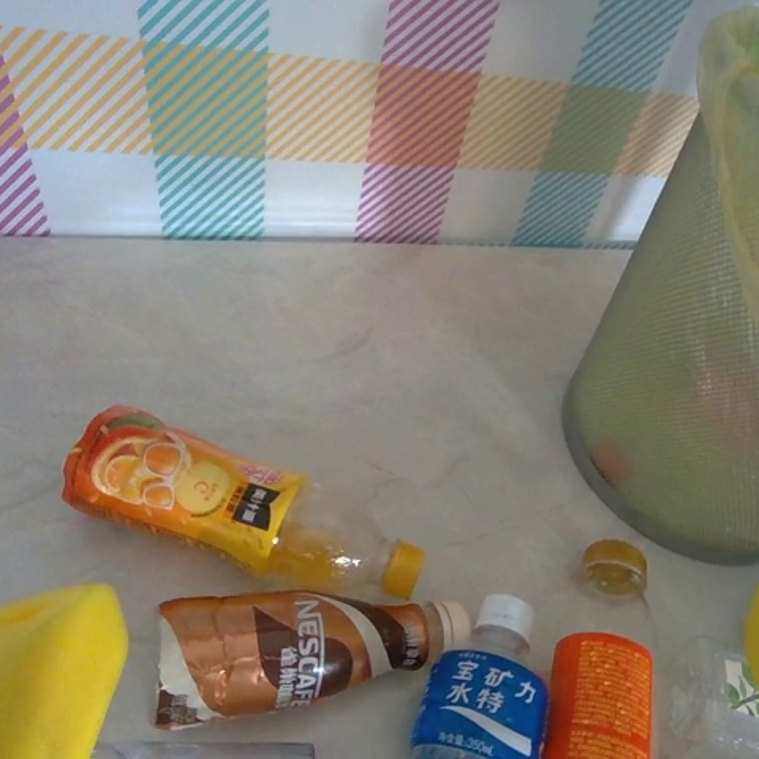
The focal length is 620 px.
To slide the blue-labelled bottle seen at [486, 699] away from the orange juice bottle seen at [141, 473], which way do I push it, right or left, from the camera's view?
right

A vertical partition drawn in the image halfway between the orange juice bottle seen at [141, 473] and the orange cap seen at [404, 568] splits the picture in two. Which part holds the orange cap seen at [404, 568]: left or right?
right

